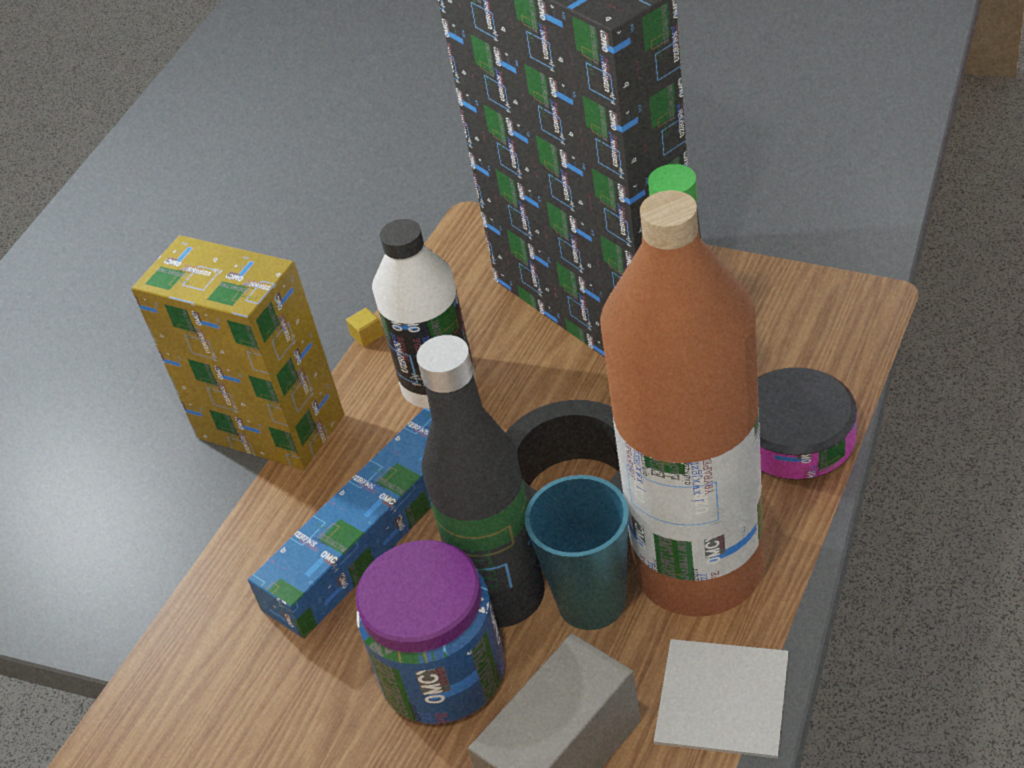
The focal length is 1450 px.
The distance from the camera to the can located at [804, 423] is 102 centimeters.
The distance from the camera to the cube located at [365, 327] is 118 centimeters.
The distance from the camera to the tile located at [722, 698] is 91 centimeters.
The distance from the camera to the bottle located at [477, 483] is 88 centimeters.
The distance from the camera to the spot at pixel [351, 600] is 101 centimeters.
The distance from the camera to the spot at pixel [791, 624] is 95 centimeters.
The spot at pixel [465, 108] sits 110 centimeters from the camera.
